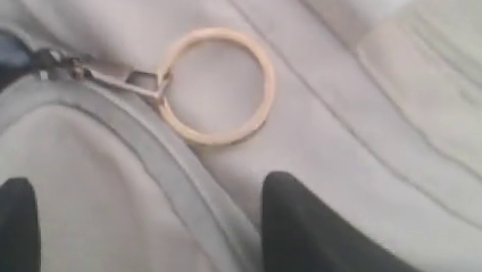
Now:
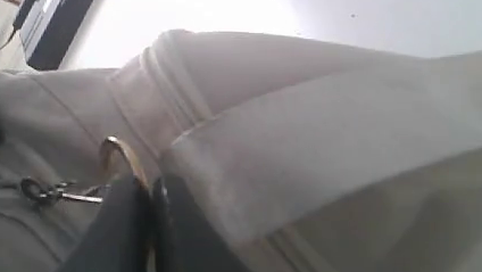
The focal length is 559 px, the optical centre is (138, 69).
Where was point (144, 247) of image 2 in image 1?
on the gripper
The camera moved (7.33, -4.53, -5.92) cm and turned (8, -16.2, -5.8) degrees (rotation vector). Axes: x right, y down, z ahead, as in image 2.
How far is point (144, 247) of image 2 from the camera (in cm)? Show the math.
Same point in image 1: it moves with the camera, so can't triangulate
Depth ≈ 10.0 cm
